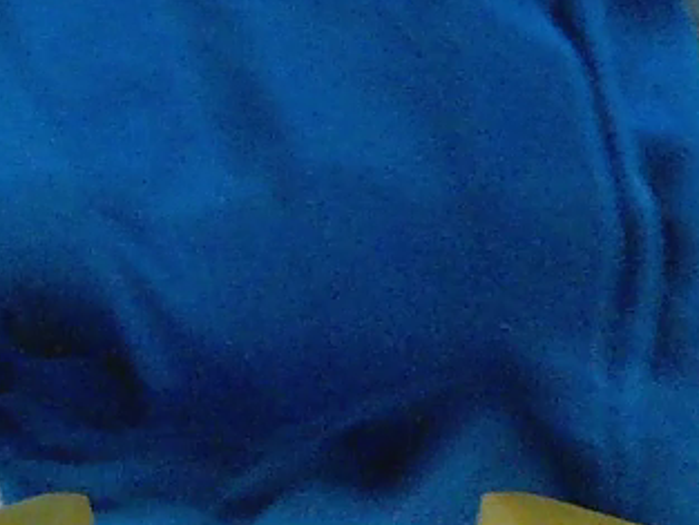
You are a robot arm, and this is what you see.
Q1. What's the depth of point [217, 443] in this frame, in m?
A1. 0.181 metres

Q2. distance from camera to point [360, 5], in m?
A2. 0.121 metres

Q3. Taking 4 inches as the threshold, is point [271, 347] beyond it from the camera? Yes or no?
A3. Yes

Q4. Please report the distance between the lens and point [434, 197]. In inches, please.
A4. 5.0 inches

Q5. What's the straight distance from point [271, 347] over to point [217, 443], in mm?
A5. 31 millimetres

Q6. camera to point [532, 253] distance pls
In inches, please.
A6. 4.7 inches

